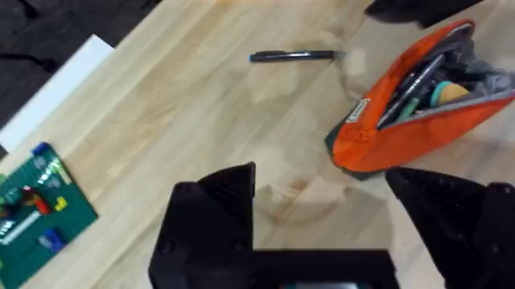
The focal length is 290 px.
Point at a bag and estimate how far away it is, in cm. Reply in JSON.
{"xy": [418, 120], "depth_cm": 32.1}
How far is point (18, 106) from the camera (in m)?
1.557
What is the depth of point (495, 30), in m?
0.426
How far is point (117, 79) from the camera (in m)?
0.491
